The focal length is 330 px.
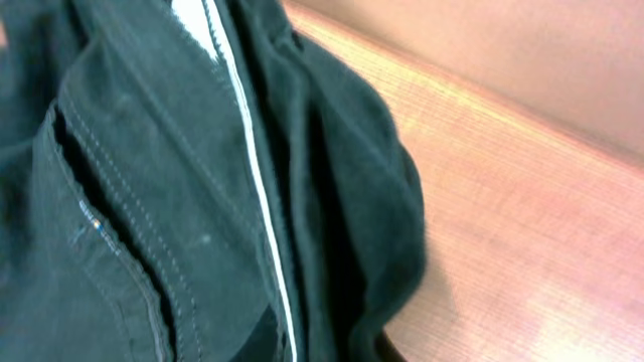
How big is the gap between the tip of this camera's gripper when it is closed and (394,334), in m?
0.118

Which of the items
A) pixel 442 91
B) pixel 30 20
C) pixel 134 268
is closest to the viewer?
pixel 134 268

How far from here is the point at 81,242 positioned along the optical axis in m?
0.219

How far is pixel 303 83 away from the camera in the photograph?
9.20 inches

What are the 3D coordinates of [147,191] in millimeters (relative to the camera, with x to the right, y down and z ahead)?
(-121, 7, 224)

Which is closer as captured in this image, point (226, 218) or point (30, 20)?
point (226, 218)

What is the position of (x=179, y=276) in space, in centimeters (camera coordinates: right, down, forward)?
(-9.2, 6.1, 20.9)

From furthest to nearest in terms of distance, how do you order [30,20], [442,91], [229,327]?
[30,20], [442,91], [229,327]

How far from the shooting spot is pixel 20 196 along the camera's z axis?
23.0 centimetres

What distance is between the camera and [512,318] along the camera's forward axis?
0.632 feet

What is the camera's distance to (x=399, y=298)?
0.193 meters

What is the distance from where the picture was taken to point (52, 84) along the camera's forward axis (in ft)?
0.843

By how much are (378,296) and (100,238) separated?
0.616ft

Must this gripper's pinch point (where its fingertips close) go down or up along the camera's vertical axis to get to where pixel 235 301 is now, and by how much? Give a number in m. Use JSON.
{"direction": "down", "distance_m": 0.039}

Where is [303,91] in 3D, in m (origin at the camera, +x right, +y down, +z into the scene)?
(-0.014, -0.065, 0.232)

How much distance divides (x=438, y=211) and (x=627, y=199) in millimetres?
128

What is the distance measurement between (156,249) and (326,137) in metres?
0.136

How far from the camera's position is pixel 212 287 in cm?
20.4

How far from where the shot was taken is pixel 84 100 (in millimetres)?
244

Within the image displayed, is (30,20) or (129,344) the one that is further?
(30,20)

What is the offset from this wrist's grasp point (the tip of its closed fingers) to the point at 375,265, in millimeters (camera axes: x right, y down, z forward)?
(34, 18, 107)

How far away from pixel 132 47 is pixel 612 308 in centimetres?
37.1

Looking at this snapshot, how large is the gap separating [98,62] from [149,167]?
102 millimetres

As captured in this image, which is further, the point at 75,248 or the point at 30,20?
the point at 30,20

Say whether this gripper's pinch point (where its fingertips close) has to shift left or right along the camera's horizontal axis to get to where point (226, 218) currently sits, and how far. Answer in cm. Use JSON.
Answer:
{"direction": "left", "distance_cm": 6.2}

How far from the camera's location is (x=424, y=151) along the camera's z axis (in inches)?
8.83

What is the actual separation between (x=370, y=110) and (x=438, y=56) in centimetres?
5.8
